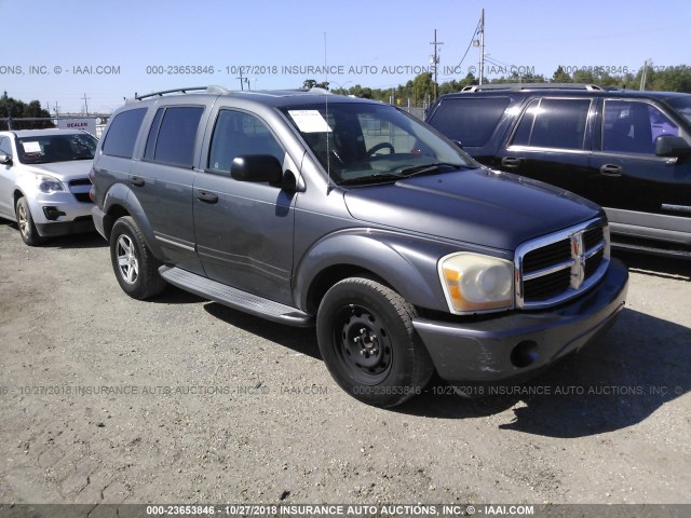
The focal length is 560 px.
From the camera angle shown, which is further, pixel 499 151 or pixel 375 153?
pixel 499 151

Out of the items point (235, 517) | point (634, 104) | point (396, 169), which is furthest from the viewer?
point (634, 104)

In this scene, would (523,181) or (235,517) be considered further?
(523,181)

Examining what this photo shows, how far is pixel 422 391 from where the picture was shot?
3.60m

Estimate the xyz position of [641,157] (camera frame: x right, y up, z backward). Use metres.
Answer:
(3.06, 1.05, -5.79)

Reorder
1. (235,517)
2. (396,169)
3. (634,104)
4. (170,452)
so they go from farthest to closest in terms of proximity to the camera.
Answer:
(634,104) → (396,169) → (170,452) → (235,517)

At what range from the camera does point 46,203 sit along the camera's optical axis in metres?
7.86

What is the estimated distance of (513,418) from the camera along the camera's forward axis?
133 inches

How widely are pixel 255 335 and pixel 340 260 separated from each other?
5.22 feet

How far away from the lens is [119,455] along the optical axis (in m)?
3.11

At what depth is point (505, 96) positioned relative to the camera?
22.5 ft

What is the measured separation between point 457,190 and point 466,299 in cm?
90

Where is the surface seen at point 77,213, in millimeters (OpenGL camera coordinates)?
(-3813, 652, -7977)

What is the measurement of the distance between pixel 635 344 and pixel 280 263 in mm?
2765

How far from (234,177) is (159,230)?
5.15 feet

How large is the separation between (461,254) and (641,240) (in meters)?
3.84

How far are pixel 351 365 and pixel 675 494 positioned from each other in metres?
1.82

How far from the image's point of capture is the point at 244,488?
2.82 metres

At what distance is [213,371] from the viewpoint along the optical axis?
4059 millimetres

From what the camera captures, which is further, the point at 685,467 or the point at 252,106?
the point at 252,106

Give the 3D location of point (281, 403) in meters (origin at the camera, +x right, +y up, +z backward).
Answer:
(-0.41, -0.93, -3.62)

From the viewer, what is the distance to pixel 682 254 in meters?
5.53

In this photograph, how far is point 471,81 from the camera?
5169cm
